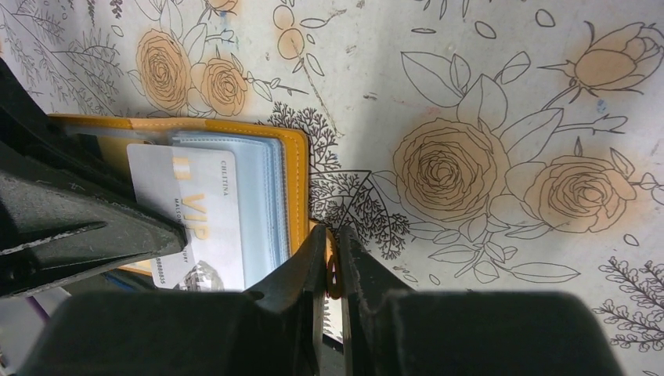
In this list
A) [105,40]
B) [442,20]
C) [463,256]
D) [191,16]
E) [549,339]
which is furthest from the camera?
[105,40]

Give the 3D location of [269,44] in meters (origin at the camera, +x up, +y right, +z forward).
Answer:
(0.060, -0.027, 0.138)

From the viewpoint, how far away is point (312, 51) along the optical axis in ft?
0.43

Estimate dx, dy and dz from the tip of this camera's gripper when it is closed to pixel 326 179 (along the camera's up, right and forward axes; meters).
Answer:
(0.024, -0.003, -0.002)

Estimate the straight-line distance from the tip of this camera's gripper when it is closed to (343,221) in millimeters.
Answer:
7

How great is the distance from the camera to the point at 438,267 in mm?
137

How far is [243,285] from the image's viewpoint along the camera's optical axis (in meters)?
0.18

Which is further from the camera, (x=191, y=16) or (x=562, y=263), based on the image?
(x=191, y=16)

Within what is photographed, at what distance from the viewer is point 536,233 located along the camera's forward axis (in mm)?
115

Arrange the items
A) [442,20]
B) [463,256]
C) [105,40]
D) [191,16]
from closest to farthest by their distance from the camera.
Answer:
[442,20] → [463,256] → [191,16] → [105,40]

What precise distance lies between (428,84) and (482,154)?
3.0cm

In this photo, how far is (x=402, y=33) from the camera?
0.11 m

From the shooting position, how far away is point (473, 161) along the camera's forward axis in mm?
117

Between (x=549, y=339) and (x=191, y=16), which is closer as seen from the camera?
(x=549, y=339)

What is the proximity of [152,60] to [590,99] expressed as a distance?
18.8cm

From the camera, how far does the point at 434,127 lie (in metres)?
0.12

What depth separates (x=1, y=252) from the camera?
145mm

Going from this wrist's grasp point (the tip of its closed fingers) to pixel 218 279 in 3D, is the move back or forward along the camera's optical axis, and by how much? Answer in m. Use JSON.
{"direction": "forward", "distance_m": 0.033}

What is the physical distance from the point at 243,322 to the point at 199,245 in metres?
0.16

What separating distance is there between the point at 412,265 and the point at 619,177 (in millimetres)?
76

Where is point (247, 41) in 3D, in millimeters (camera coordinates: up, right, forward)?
(63, -37, 142)

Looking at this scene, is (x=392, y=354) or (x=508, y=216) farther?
(x=508, y=216)

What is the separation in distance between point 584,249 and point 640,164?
1.21 inches

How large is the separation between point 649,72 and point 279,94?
0.12 metres

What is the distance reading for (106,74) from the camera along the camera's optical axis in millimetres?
193

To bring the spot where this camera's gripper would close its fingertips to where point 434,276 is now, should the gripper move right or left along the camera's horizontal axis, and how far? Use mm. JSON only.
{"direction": "right", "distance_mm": 42}

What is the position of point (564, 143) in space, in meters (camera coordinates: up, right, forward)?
(0.015, 0.070, 0.103)
